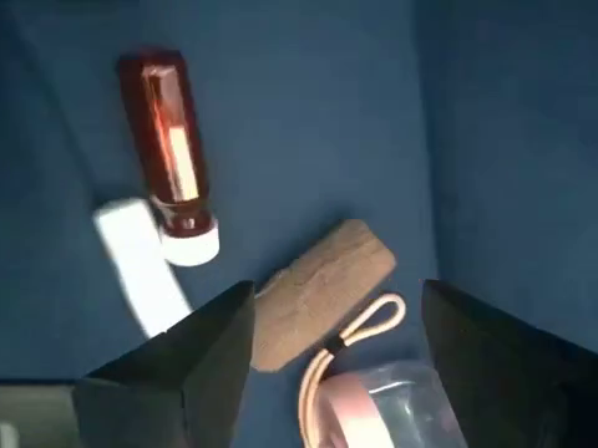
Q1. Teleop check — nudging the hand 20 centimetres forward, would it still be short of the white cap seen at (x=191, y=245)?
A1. nope

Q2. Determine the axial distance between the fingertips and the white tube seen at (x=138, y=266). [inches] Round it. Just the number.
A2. 4

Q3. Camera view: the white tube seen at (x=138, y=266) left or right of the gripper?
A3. left

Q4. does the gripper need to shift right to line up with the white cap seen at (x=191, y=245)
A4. nope

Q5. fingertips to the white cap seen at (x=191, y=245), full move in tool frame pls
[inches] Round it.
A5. left by 3, down by 1 and forward by 4

